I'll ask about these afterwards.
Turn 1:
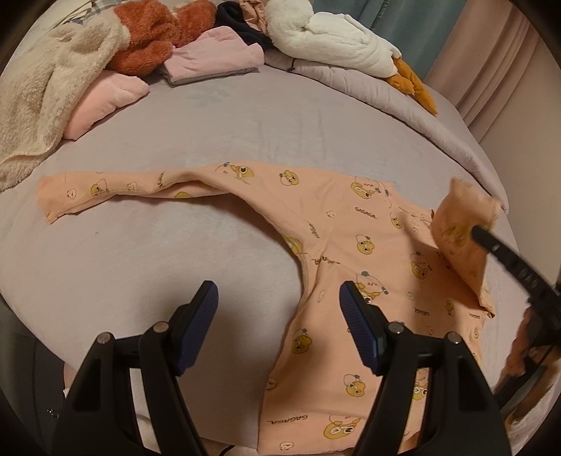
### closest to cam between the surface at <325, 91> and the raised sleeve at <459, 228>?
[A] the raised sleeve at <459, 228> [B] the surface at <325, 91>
A

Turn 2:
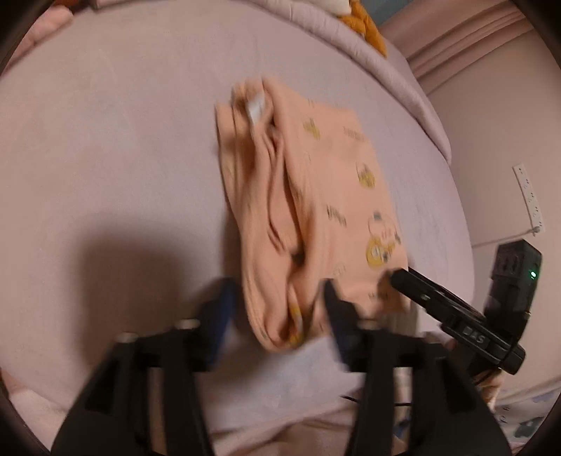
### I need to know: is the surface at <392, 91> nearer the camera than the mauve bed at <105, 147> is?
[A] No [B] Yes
A

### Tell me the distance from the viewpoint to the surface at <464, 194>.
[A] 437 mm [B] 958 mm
B

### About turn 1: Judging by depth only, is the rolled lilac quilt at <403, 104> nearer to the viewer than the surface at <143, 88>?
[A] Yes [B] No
B

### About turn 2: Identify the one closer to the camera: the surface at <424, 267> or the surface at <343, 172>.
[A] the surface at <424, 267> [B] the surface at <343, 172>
B

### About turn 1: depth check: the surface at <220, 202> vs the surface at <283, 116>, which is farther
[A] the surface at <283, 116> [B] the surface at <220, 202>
A

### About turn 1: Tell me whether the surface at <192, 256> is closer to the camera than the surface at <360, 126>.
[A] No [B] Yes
B

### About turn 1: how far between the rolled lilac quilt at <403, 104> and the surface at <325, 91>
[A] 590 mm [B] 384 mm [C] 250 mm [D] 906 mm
C

